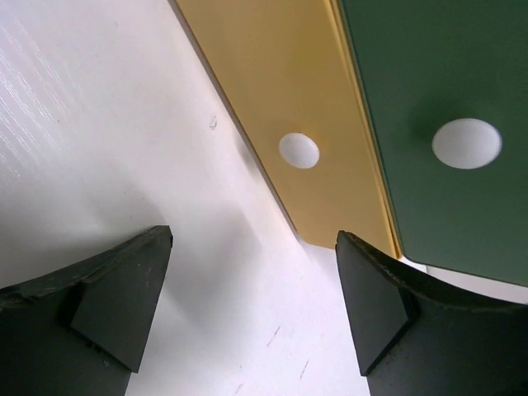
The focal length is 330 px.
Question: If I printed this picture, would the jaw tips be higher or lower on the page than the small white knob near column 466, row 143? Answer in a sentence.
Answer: The jaw tips are lower in the picture.

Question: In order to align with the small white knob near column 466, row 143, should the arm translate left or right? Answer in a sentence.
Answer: With the gripper as reference, the small white knob near column 466, row 143 sits to the right.

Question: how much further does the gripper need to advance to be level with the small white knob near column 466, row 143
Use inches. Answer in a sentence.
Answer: In the gripper's forward direction, the gap from the tips to the small white knob near column 466, row 143 measures 0.3 in.

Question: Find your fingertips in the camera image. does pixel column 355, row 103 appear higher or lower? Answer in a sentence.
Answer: In the camera image, pixel column 355, row 103 appears higher than the fingertips.

